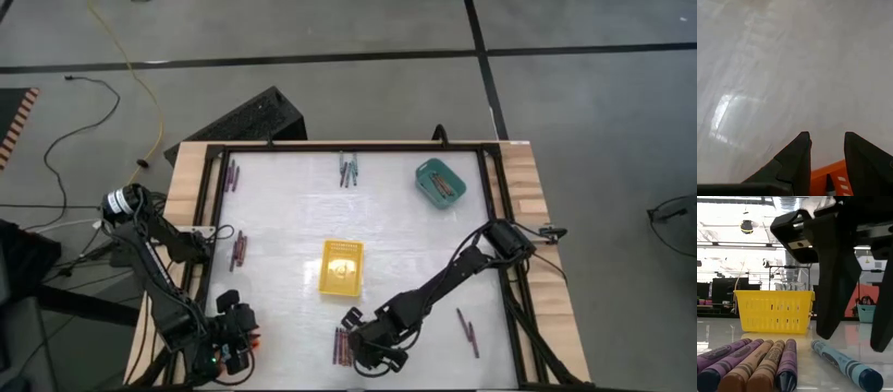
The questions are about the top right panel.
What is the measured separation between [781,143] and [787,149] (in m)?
0.10

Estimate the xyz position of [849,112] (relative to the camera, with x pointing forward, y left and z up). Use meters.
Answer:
(0.188, -0.050, -0.013)

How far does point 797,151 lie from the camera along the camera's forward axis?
0.263ft

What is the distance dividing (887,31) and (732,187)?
22.5 centimetres

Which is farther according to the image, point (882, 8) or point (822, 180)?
point (882, 8)

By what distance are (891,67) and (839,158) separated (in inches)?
4.11

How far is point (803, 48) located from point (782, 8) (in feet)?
0.16

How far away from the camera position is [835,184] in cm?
16.5

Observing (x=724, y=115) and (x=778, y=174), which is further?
(x=724, y=115)

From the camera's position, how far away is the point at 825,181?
0.547 feet

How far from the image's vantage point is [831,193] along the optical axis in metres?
0.16

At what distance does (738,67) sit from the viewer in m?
0.19

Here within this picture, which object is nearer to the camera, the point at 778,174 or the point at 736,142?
the point at 778,174

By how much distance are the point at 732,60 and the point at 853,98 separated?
11.4 centimetres

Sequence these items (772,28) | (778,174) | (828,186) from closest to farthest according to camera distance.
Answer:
(778,174) → (828,186) → (772,28)

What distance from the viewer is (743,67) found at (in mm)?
190

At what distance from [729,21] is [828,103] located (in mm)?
119

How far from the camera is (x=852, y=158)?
8.8 centimetres

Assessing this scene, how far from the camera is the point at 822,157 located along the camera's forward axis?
176 mm

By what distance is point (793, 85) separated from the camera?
19.0 centimetres

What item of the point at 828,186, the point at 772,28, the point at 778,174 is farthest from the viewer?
the point at 772,28

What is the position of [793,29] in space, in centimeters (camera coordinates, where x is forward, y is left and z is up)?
(20.5, 0.1, 6.6)

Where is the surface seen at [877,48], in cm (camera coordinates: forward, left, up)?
(20.8, -8.4, 5.0)
